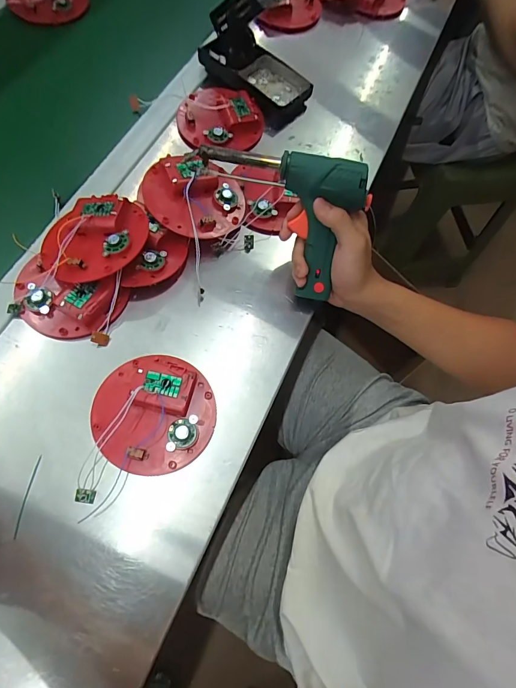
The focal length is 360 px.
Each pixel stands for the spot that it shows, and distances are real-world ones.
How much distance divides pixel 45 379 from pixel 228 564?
30.3 centimetres

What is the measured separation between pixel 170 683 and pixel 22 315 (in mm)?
939

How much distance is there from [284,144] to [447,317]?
349 millimetres

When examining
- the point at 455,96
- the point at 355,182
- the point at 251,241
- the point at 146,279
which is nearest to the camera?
the point at 355,182

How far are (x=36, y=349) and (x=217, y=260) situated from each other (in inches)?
8.88

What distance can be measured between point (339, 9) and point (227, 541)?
2.959ft

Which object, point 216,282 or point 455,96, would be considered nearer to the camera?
point 216,282

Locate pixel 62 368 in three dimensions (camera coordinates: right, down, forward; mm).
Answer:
(-210, 27, 389)

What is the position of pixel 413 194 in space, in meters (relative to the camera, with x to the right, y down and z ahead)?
(0.616, -0.590, 1.483)

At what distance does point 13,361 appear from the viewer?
1.271ft

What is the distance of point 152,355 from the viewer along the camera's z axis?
39.4 centimetres

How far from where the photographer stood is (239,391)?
0.395 m

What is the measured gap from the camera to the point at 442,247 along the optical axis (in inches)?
47.49

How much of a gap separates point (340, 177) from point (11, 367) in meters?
0.390

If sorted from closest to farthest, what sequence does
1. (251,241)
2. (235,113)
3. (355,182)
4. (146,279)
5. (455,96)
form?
(355,182) < (146,279) < (251,241) < (235,113) < (455,96)

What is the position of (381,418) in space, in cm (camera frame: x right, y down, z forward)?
(17.6, 10.7, 51.3)

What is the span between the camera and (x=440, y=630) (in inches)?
8.03

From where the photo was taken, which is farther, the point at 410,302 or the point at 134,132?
the point at 134,132

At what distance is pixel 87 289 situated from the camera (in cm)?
39.7

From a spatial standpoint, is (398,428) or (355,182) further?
(398,428)

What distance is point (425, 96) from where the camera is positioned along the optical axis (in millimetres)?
869

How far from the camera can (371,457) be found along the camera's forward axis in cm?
43.1

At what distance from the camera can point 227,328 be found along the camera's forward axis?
423mm
